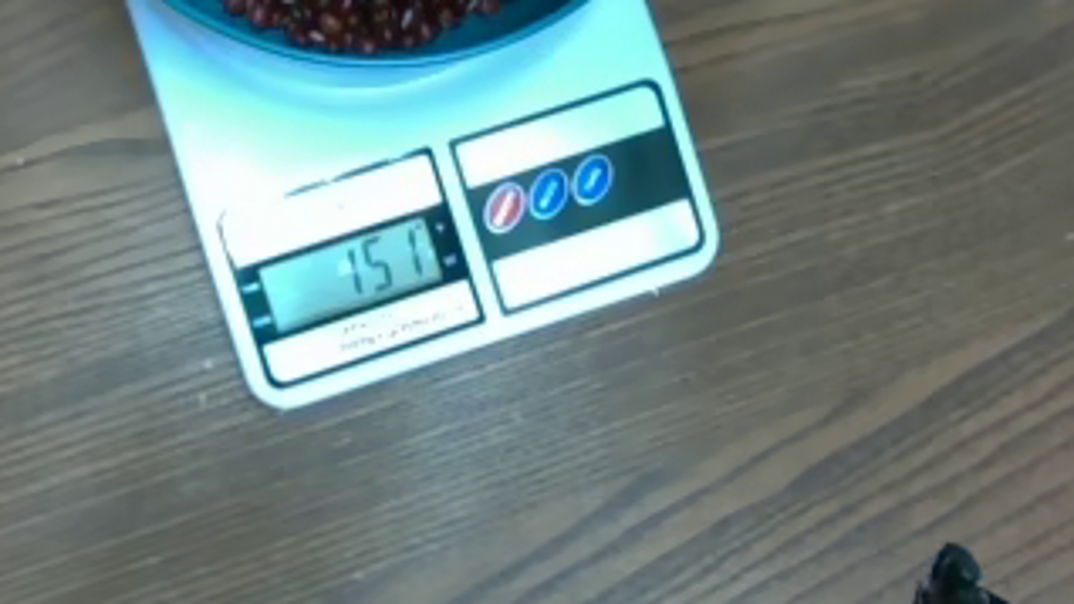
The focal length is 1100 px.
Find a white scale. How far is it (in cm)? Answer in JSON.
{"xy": [447, 204], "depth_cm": 33.6}
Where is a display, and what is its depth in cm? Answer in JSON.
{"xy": [373, 264], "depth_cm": 33.4}
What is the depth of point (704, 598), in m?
0.35
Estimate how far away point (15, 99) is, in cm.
35.1
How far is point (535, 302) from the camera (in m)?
0.34
